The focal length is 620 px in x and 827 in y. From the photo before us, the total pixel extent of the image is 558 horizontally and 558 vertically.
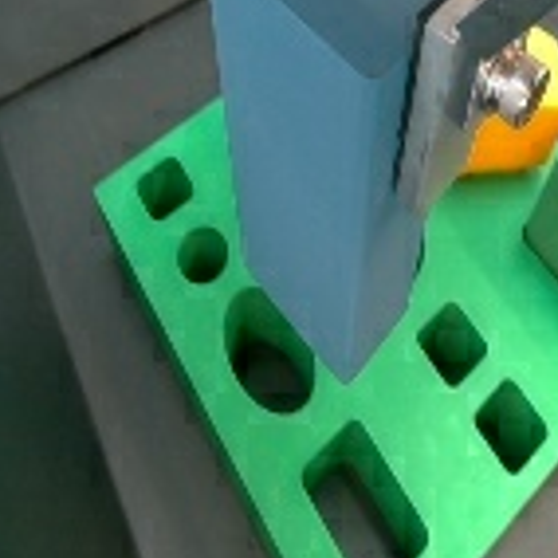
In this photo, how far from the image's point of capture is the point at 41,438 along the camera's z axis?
289 mm

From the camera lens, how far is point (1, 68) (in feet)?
1.376

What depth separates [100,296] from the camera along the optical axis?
14.63 inches

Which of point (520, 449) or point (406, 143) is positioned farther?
point (520, 449)

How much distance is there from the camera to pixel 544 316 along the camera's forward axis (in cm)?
30.8

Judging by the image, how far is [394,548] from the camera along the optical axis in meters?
0.316

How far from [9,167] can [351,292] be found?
319 mm

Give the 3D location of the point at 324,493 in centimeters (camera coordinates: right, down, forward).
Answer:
(2.4, 8.3, 32.7)

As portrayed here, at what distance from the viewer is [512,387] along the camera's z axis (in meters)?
0.298

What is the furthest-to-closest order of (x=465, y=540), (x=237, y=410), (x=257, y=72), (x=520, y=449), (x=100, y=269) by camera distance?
(x=100, y=269) → (x=520, y=449) → (x=237, y=410) → (x=465, y=540) → (x=257, y=72)

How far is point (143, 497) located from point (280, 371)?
0.287 feet

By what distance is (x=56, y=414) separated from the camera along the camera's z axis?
0.312m

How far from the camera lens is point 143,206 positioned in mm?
350

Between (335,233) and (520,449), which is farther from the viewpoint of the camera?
(520,449)

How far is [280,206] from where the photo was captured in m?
0.170

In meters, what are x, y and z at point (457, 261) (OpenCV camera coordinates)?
(0.094, -0.007, 0.320)

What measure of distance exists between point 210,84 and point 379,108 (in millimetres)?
332

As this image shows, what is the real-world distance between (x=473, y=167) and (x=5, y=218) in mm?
270

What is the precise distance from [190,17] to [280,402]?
0.238 metres

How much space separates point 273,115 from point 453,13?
5.2 centimetres

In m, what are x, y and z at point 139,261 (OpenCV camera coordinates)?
(-0.072, -0.007, 0.322)

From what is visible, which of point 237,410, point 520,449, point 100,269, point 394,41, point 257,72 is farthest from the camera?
point 100,269
